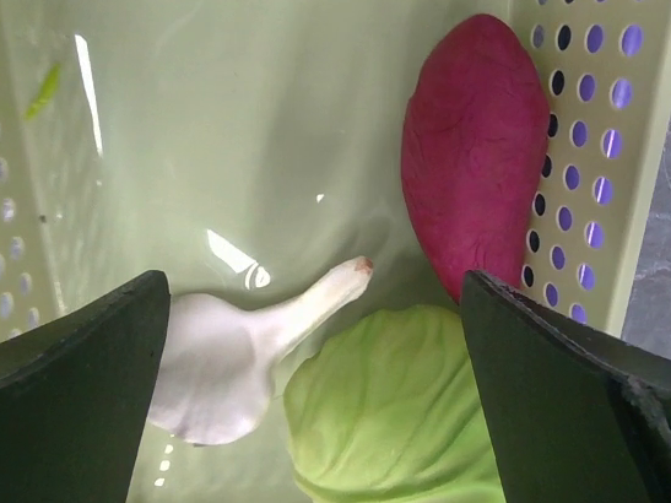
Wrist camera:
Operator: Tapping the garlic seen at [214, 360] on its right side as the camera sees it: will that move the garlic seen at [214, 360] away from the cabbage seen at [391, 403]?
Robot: yes
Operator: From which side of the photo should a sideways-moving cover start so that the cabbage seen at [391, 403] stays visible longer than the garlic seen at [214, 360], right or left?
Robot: left
